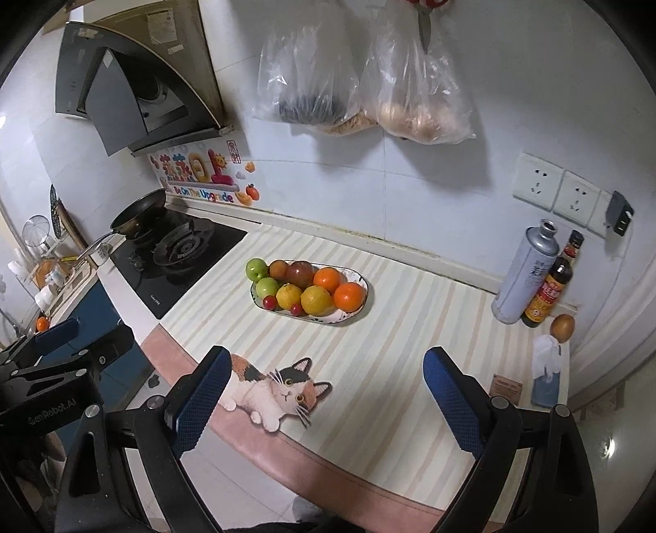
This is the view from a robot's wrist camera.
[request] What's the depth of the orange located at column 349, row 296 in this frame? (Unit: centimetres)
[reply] 48.5 centimetres.
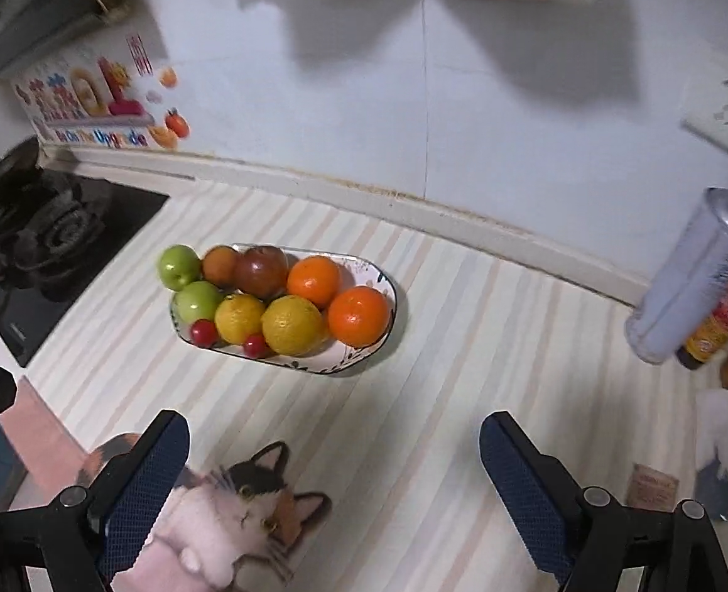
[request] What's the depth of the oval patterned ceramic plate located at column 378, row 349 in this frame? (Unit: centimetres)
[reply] 40.3 centimetres.
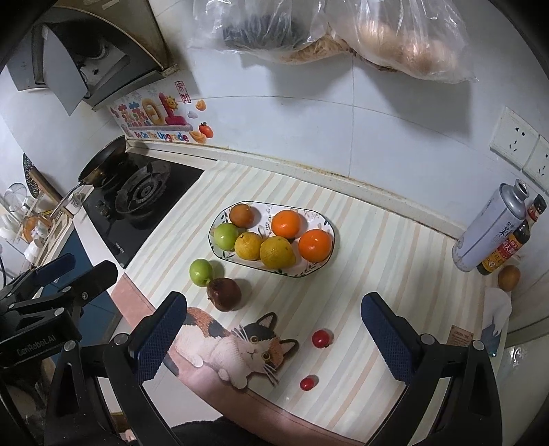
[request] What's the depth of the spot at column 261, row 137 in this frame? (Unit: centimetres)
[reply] 48.5 centimetres.
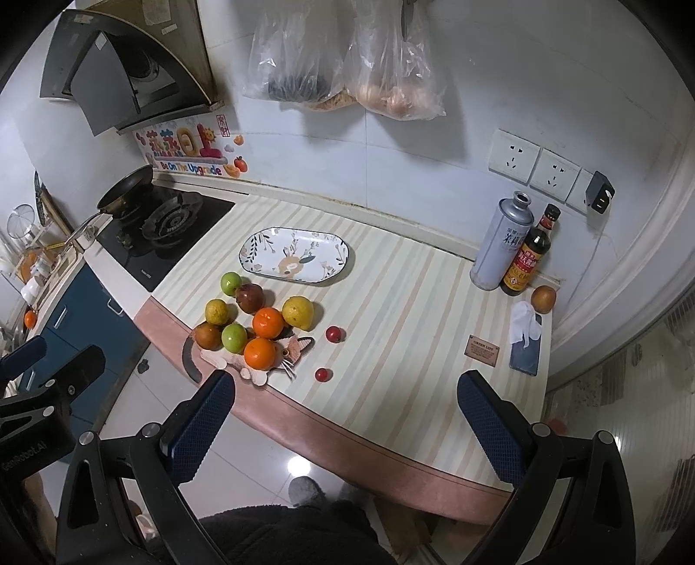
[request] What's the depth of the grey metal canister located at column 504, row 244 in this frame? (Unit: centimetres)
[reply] 43.8 centimetres.
